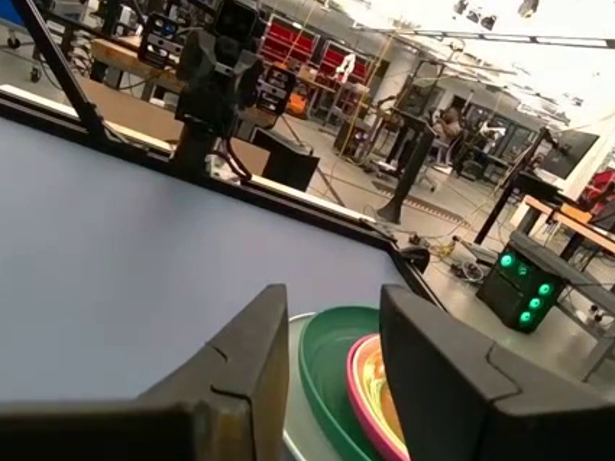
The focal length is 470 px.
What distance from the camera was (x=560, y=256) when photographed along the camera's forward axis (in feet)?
12.698

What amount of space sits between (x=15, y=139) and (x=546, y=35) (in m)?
6.012

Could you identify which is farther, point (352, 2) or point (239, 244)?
point (352, 2)

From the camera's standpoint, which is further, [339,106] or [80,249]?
[339,106]

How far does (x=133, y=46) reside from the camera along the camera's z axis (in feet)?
6.905

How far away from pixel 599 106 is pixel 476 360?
6.034 meters

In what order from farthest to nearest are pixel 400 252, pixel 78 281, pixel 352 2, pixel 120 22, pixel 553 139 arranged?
pixel 352 2
pixel 553 139
pixel 120 22
pixel 400 252
pixel 78 281

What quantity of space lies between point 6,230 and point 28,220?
32 mm

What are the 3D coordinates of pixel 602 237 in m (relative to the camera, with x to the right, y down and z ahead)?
(1.978, 0.050, 3.247)

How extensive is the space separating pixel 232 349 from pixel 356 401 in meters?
0.284

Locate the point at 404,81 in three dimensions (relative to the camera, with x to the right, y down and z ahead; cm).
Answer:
(121.3, -187.4, 603.3)

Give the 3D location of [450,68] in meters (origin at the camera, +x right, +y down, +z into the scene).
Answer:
(1.759, -1.996, 5.929)

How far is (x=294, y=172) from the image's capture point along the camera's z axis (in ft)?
10.526

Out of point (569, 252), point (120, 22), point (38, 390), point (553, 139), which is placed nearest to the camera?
point (38, 390)

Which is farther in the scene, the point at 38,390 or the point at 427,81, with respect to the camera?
the point at 427,81

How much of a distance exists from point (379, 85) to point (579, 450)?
6.212 meters

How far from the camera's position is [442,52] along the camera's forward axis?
5891 mm

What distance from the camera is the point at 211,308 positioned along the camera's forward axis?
424mm

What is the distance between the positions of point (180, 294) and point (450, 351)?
379 mm

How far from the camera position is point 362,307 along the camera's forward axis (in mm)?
476

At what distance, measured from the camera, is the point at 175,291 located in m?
0.427

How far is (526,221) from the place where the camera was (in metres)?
4.329

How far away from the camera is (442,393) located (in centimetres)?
7.4
